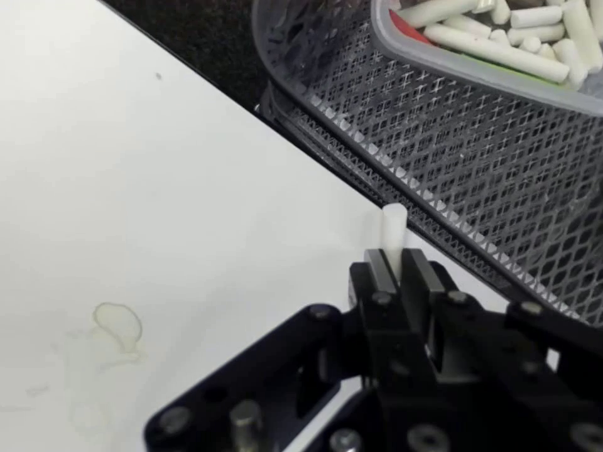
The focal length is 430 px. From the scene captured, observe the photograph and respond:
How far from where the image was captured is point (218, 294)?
178 millimetres

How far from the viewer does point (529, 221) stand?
264mm

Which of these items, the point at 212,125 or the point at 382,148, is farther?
the point at 382,148

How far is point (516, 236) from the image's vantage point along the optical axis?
0.27 m

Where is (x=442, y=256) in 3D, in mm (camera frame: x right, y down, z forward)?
(58, 13, 176)

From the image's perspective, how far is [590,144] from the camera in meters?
0.26

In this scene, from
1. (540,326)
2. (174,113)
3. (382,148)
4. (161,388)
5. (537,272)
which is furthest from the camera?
(537,272)

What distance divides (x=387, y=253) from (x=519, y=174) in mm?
138

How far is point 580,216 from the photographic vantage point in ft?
0.87

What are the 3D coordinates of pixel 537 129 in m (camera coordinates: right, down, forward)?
(0.142, -0.058, 0.255)

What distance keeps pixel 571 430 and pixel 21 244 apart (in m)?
0.19

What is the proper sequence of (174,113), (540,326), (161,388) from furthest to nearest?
(161,388), (174,113), (540,326)

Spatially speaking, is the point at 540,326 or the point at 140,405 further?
the point at 140,405

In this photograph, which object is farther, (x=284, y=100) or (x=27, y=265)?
(x=284, y=100)

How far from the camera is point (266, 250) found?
0.17 metres

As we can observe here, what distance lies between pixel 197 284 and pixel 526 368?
12.5 centimetres

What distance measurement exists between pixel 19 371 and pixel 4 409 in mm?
19

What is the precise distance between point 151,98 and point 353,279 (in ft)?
0.33

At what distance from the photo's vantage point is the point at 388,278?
13.9 centimetres

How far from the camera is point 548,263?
0.27m

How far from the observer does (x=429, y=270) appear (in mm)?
147

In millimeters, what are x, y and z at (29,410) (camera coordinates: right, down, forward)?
(-115, 79, 185)
